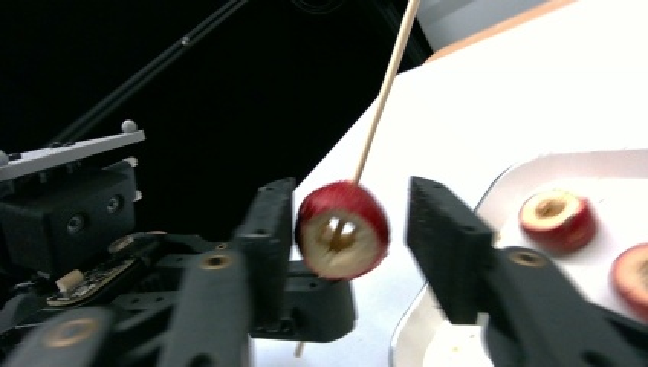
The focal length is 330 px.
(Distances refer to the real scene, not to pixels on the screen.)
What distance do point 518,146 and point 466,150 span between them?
4.4 centimetres

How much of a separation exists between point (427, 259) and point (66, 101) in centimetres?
126.2

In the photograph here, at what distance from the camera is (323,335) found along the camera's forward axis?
4.63 inches

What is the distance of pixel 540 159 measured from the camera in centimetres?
18.5

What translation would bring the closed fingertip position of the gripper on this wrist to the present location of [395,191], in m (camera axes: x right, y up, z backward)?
(0.056, -0.001, -0.191)

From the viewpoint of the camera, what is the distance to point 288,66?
133.0 cm

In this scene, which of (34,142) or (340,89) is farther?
(340,89)

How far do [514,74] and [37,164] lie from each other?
0.362 metres

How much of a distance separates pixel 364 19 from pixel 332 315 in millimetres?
1496

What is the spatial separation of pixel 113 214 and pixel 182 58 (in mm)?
1163

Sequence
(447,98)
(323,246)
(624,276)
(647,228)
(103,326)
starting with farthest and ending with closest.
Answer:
(447,98), (647,228), (624,276), (323,246), (103,326)

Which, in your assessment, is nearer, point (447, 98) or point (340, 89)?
point (447, 98)

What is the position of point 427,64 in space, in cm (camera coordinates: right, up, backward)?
(16.7, 19.0, -53.2)

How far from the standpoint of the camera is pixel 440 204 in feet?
0.257

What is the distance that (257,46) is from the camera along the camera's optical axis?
126.6cm

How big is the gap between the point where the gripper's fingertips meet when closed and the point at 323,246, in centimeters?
3.2

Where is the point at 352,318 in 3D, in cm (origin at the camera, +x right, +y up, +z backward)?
(1.1, -5.0, -12.1)

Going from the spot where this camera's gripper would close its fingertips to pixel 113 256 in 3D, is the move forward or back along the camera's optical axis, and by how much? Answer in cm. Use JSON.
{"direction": "forward", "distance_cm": 3.0}

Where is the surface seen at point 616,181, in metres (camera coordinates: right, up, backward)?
(0.143, 0.001, -0.160)

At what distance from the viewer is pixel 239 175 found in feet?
4.159

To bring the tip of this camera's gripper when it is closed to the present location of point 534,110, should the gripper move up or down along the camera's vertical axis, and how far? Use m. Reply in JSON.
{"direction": "up", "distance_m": 0.062}

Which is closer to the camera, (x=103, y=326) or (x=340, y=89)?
(x=103, y=326)

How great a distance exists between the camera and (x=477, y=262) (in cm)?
6.7

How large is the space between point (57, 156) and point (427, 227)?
0.140 meters

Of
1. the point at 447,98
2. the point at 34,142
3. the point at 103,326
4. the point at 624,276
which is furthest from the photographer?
the point at 34,142

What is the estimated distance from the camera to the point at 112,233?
0.143 metres

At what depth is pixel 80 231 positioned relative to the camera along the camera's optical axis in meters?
0.129
